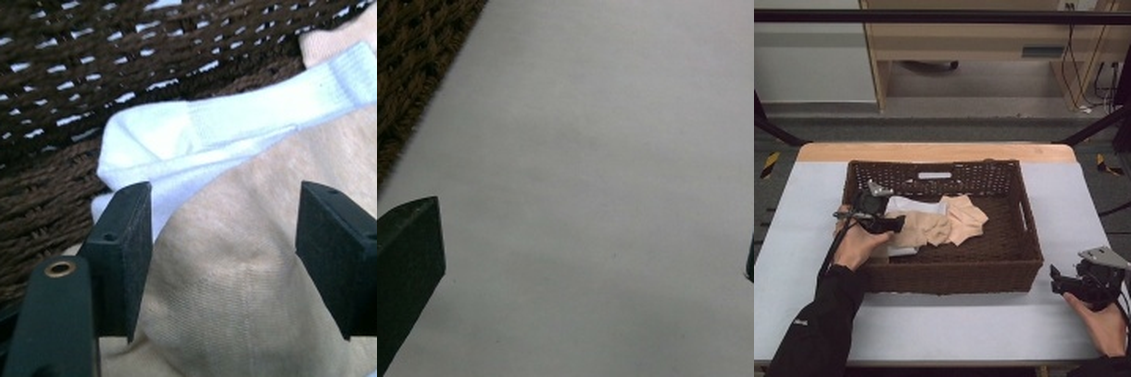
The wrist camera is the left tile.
Input: 8.3 inches — is pixel (136, 156) closer than that to the camera? Format: JSON
Output: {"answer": true}
Input: Estimate the distance from the camera to the white sock seen at (226, 131). Give it in inches. Format: JSON
Output: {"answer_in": 6.8}
Input: How far off is pixel (70, 193) from whoever took this picture? Give it in inches. Format: JSON
Output: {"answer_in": 6.6}
Input: Give the depth of pixel (2, 212) relative to the camera. Give it in inches. Format: JSON
Output: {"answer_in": 6.4}
Input: The white sock seen at (226, 131) to pixel (2, 212), how far? Give it in inches. Format: JSON
Output: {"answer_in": 4.5}
Input: What distance is there between pixel (100, 278) and pixel (134, 26)? Give it in inches. Format: JSON
Output: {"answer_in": 4.7}
